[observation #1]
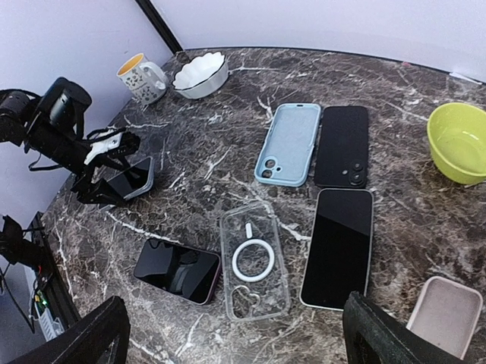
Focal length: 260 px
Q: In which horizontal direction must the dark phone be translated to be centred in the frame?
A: Left.
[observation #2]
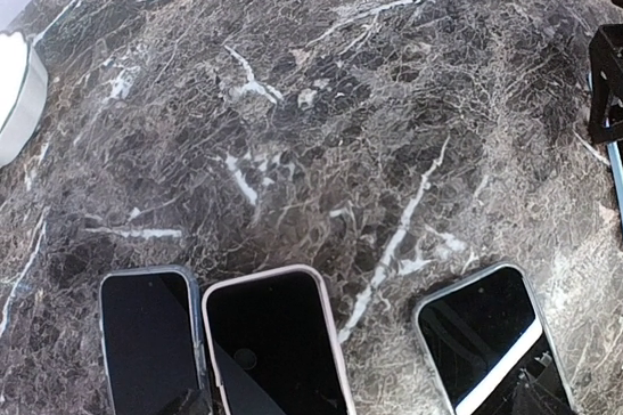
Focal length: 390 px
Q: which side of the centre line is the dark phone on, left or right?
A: Left.
